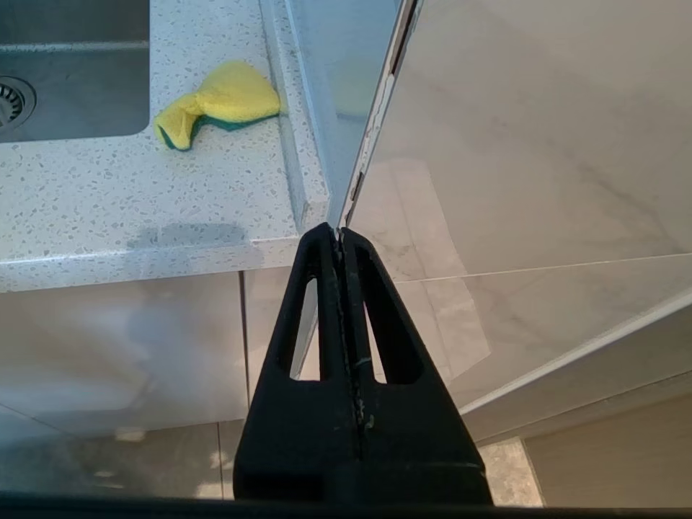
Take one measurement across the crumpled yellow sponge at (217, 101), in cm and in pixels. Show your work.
True size ≈ 10.4 cm
Opposite edges: (153, 126), (269, 82)
Size in pixels = √((269 − 153)² + (126 − 82)²) = 124 px
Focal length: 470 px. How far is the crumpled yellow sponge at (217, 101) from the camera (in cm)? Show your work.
Depth = focal length × true size / size in pixels = 470 × 10.4 / 124 = 39.4 cm
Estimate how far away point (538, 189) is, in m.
0.241
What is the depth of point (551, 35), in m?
0.161
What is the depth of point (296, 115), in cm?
34.6
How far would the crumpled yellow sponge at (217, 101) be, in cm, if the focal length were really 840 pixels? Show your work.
Depth = focal length × true size / size in pixels = 840 × 10.4 / 124 = 70.5 cm
